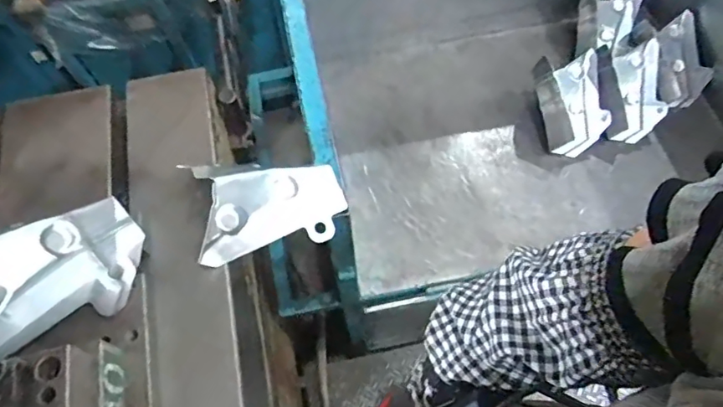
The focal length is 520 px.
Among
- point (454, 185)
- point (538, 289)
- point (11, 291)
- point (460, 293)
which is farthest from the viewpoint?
point (454, 185)

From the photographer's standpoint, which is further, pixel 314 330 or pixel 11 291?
pixel 314 330

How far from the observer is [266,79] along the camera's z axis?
52.31 inches

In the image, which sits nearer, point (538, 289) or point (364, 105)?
point (538, 289)

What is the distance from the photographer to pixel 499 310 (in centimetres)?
38.3

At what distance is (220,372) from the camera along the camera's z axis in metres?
0.611

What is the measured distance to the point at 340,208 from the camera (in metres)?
0.704

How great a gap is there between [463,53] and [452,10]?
0.111 meters

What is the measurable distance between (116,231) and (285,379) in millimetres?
687

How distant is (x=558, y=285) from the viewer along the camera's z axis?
0.328 metres

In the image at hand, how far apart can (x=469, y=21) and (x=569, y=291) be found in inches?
46.96

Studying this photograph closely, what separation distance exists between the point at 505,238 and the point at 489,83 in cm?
45.3

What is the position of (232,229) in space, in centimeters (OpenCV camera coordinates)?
(-15.9, 3.1, 64.0)

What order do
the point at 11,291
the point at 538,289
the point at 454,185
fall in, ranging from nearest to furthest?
the point at 538,289 < the point at 11,291 < the point at 454,185

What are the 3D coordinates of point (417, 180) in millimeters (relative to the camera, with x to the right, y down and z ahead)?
(129, -52, 1188)

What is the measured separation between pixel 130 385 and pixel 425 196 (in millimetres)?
761

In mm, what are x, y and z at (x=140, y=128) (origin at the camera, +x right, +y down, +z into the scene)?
(-295, -100, 695)

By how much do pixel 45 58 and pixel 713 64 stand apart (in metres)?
1.896

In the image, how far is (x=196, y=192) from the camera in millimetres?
693

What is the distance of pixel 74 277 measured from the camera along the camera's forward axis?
0.549 metres

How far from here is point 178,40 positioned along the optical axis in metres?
1.745

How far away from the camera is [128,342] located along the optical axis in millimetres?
564

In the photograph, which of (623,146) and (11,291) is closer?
(11,291)
